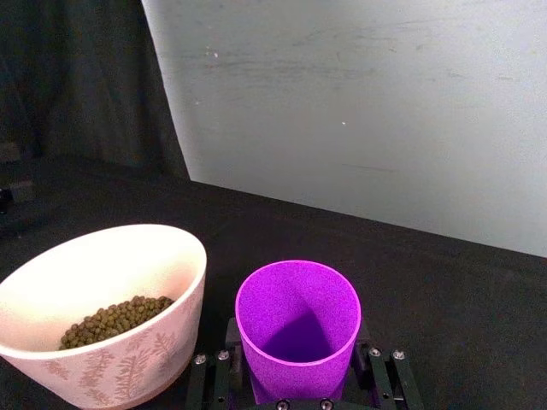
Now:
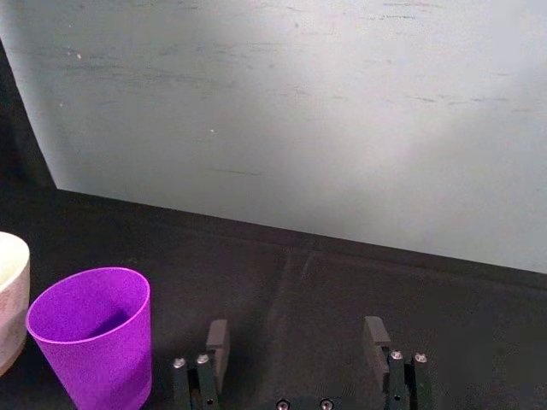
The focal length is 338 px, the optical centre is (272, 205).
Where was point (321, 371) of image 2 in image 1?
out of view
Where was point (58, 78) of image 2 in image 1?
[196, 77]
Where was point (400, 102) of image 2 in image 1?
out of view
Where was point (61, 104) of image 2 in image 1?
[197, 102]
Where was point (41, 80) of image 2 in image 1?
[182, 81]
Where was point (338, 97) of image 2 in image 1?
[505, 78]
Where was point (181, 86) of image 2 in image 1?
[313, 77]
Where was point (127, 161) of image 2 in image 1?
[254, 155]
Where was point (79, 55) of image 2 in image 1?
[216, 54]
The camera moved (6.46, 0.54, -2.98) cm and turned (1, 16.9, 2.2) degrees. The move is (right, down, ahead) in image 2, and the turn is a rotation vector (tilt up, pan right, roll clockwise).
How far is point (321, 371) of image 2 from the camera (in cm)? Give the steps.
Same point in image 1: out of view, so can't triangulate
Depth ≈ 25.5 cm
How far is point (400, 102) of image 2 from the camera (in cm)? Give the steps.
Same point in image 1: out of view, so can't triangulate
Depth ≈ 60.6 cm
